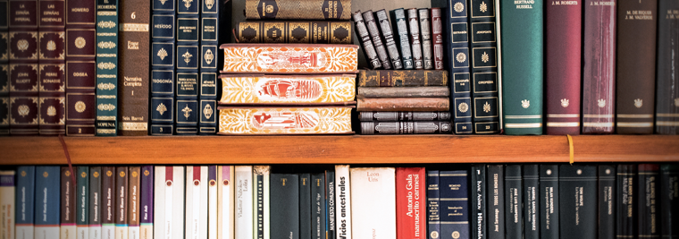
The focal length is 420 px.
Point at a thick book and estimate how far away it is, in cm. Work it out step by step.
Location: (289, 89)
Endpoints: (222, 89), (355, 89)
Size in pixels = 355 − 222 = 133 px
True size ≈ 18.2 cm
Depth = focal length × true size / size in pixels = 420 × 18.2 / 133 = 57.5 cm
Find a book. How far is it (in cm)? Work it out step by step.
Location: (289, 58)
Endpoints: (225, 58), (356, 58)
Size in pixels = 356 − 225 = 131 px
True size ≈ 18.0 cm
Depth = focal length × true size / size in pixels = 420 × 18.0 / 131 = 57.7 cm
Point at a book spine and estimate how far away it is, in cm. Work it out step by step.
Location: (402, 78)
Endpoints: (358, 78), (448, 79)
Size in pixels = √((448 − 358)² + (79 − 78)²) = 90 px
True size ≈ 12.7 cm
Depth = focal length × true size / size in pixels = 420 × 12.7 / 90 = 59.3 cm
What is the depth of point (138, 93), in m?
0.568
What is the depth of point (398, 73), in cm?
60.0
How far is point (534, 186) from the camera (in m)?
0.579
